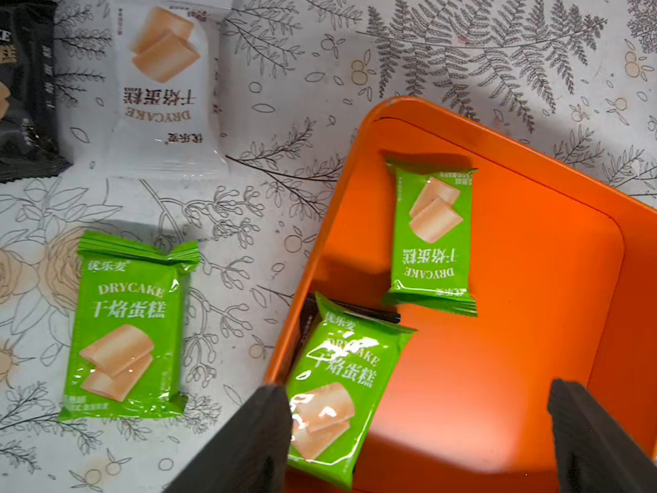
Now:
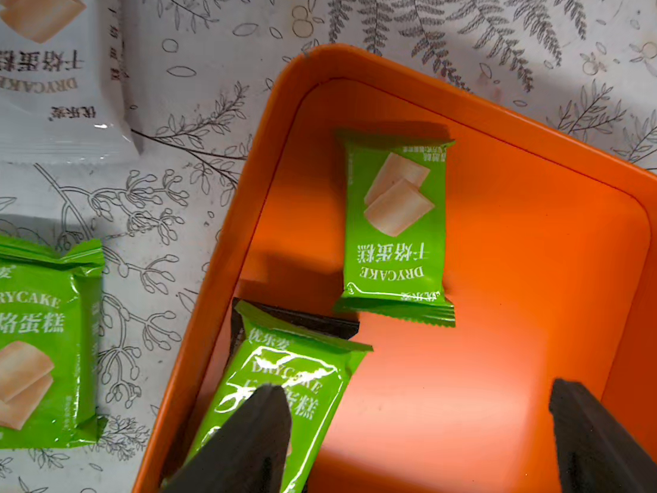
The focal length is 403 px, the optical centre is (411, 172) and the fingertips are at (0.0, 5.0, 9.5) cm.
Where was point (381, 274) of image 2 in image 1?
[421, 273]
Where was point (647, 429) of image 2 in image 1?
[623, 408]
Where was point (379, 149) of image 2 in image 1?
[421, 175]
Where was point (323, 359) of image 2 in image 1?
[379, 339]
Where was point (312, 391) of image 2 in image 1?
[371, 364]
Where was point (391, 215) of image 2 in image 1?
[429, 226]
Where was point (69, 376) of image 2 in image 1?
[166, 355]
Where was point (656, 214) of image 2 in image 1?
[628, 230]
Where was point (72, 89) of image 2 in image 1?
[186, 119]
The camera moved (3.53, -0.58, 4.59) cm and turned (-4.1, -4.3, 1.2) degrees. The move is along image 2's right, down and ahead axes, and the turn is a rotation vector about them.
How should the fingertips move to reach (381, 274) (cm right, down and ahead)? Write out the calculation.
Match in image 1: (421, 273)
Lens distortion: small
With the camera's turn undone = (421, 273) rotated by (4.1, 4.3, -1.2) degrees = (453, 243)
Shift in x = 453 - 381 = 72 px
Pixels from centre = 453 - 411 = 42 px
Depth = (focal length * move right - pixels from centre * move ahead) / shift = (403 * 3.53 - 42 * 4.59) / 72 = (1422.59 - 192.78) / 72 = 1229.81 / 72 = 17.1 cm
Right of the camera ≈ -1.3 cm
Down from the camera ≈ 4.1 cm
Offset = (right, down, depth) - fingertips = (-1.3, 4.1, 17.1) - (0.0, 5.0, 9.5) = (-1.3, -0.9, 7.6) cm
Between the fingers? no
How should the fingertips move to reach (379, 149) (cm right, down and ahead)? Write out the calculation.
Match in image 1: (421, 175)
Lens distortion: small
With the camera's turn undone = (421, 175) rotated by (4.1, 4.3, -1.2) degrees = (451, 146)
Shift in x = 451 - 379 = 72 px
Pixels from centre = 451 - 411 = 40 px
Depth = (focal length * move right - pixels from centre * move ahead) / shift = (403 * 3.53 - 40 * 4.59) / 72 = (1422.59 - 183.6) / 72 = 1238.99 / 72 = 17.2 cm
Right of the camera = (x - centre x) * depth / focal length = (379 - 411) * 17.2 / 403 = -1.4 cm
Down from the camera = (y - centre y) * depth / focal length = (149 - 172) * 17.2 / 403 = -1.0 cm
Offset = (right, down, depth) - fingertips = (-1.4, -1.0, 17.2) - (0.0, 5.0, 9.5) = (-1.4, -6.0, 7.7) cm
Between the fingers? no
